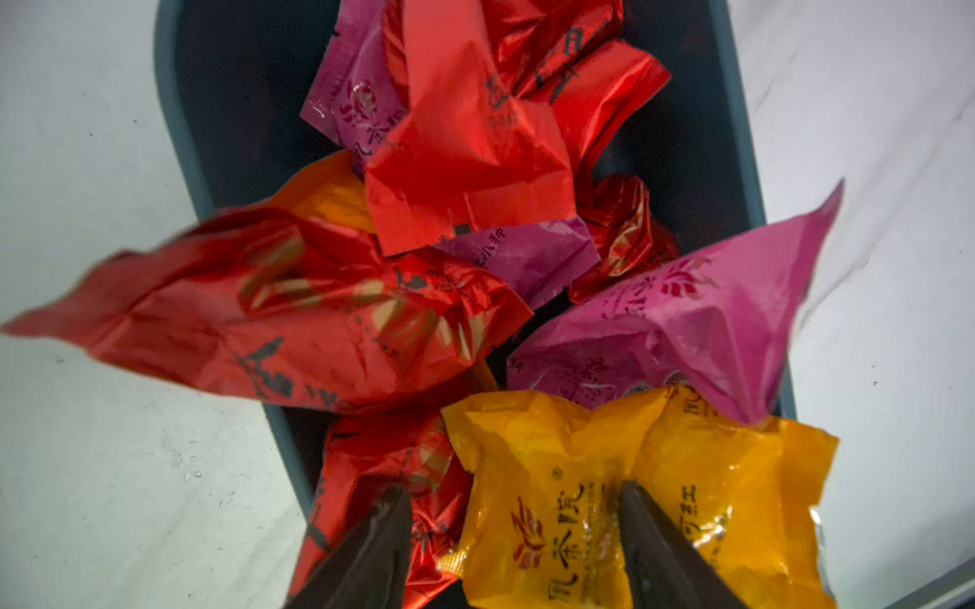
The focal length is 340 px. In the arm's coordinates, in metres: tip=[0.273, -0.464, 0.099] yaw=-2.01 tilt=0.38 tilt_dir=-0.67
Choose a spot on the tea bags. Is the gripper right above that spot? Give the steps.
Tea bags: pixel (463, 174)
Going straight down, the gripper lands at: (483, 398)
Offset right in the image: about -0.008 m
Offset up in the image: about 0.080 m
Image right, in the arm's axes = (cos(yaw), sin(yaw)) = (cos(-2.01), sin(-2.01)) = (-0.425, -0.905)
Image up, in the arm's axes = (-sin(yaw), cos(yaw)) = (0.905, -0.425)
Move = offset right * image right + offset up * image up = -0.008 * (-0.425, -0.905) + 0.080 * (0.905, -0.425) = (0.076, -0.027) m
Target = tip + move = (0.273, -0.464) + (0.076, -0.027) = (0.349, -0.491) m
Length of the move = sqrt(0.076^2 + (-0.027)^2) = 0.081 m
Lined up (within 0.02 m)? 0.081 >= 0.02, so no
